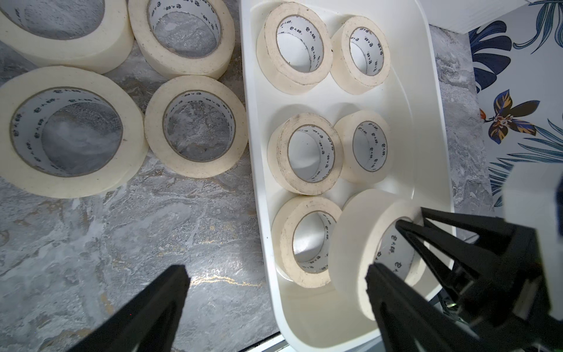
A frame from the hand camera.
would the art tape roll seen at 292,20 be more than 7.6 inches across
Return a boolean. false
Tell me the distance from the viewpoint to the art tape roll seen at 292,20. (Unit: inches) The art tape roll seen at 292,20 appears at a camera distance of 11.5 inches.
